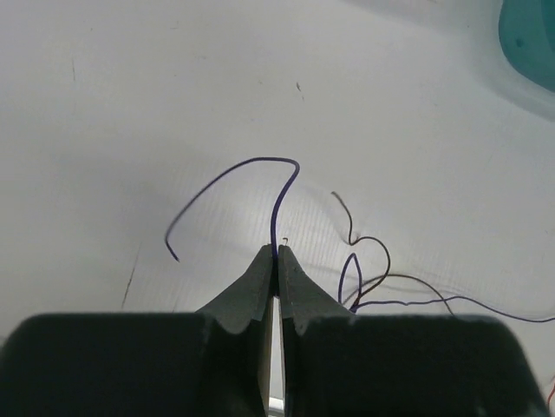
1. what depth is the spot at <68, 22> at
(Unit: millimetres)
277 mm.
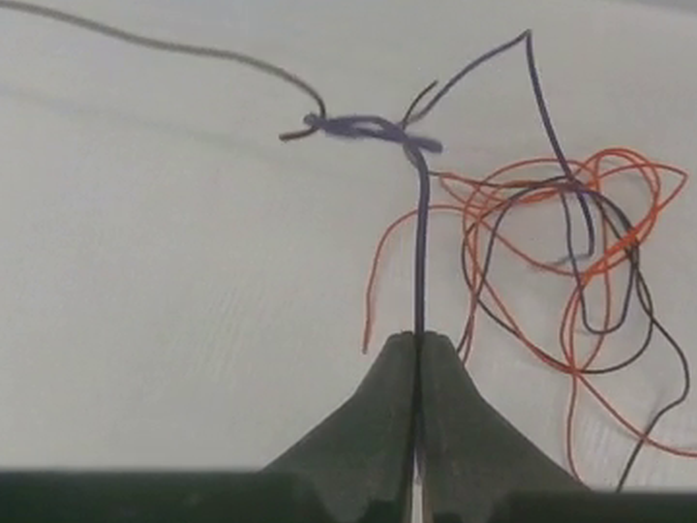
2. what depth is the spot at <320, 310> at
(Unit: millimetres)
419 mm.
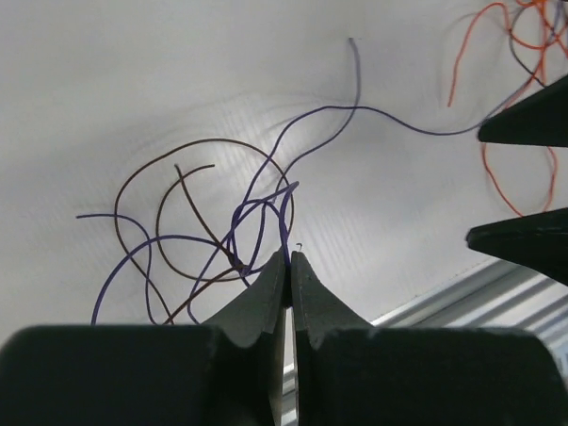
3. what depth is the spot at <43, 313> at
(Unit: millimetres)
259 mm.
